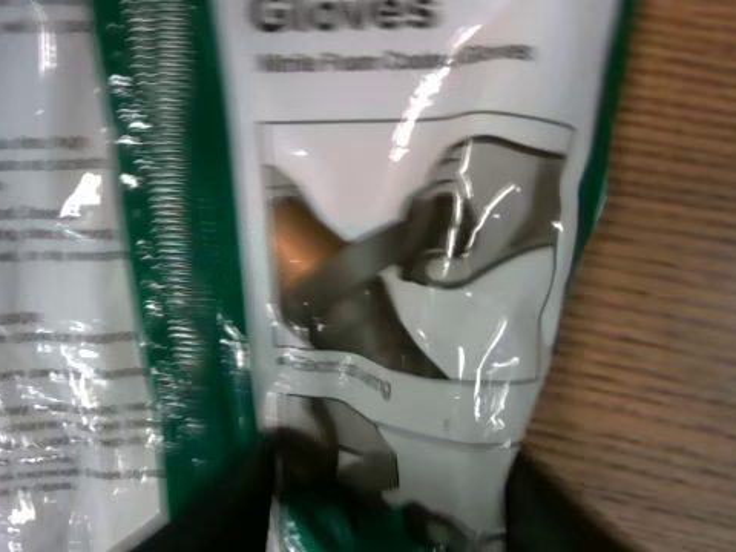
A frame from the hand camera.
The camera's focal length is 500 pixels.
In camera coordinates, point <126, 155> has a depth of 3.5 inches.
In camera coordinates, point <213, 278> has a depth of 3.5 inches.
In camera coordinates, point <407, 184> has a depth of 3.2 inches.
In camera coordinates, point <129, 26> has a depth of 3.3 inches.
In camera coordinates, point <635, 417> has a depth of 3.6 inches.
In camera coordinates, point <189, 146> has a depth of 3.4 inches.
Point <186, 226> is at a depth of 3.5 inches.
